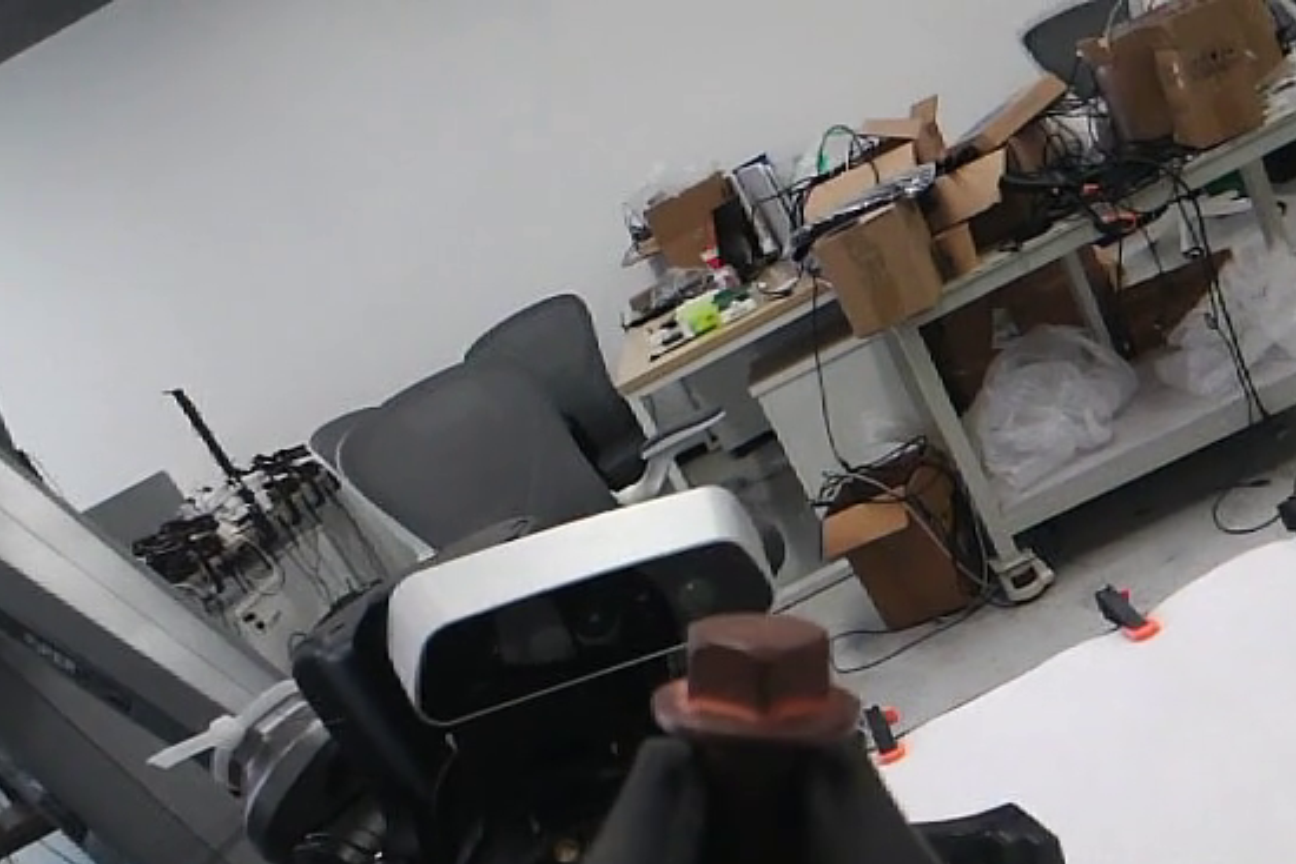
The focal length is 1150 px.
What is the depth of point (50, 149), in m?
3.47
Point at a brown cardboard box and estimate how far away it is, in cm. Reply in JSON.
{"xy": [877, 264], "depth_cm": 209.1}
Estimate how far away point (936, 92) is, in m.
3.52
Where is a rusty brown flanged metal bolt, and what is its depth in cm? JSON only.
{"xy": [757, 705], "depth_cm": 10.5}
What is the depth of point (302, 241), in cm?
357.5
